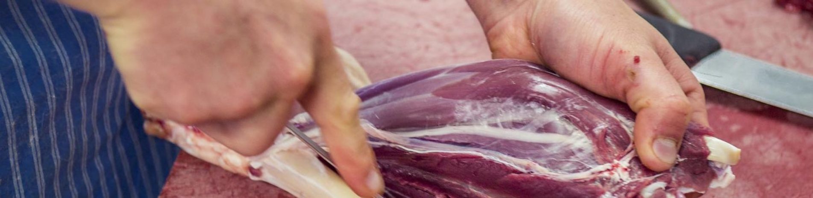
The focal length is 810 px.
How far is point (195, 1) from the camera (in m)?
0.264
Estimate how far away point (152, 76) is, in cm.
26.7
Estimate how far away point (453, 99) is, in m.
0.399
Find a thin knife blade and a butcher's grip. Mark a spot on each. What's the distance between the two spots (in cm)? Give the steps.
Thin knife blade: pixel (311, 144), depth: about 38.3 cm
Butcher's grip: pixel (685, 39), depth: about 49.3 cm
Difference across the image: about 22.2 cm
Depth difference = 49.3 - 38.3 = 11.0 cm
Distance = sqrt(difference across the image^2 + depth difference^2) = sqrt(22.2^2 + 11.0^2) = 24.8 cm
